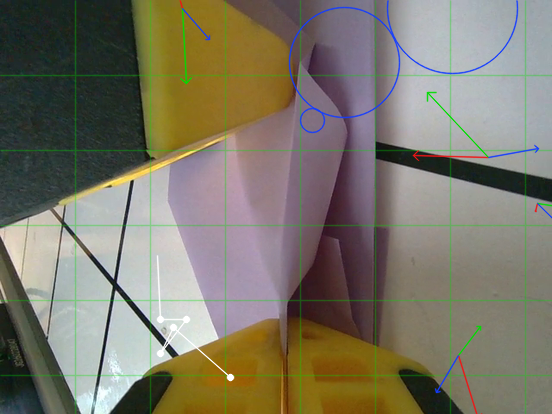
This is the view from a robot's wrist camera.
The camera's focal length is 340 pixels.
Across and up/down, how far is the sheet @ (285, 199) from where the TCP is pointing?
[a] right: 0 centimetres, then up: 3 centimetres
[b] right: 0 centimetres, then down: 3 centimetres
a
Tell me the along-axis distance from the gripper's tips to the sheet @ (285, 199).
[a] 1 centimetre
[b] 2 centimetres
b
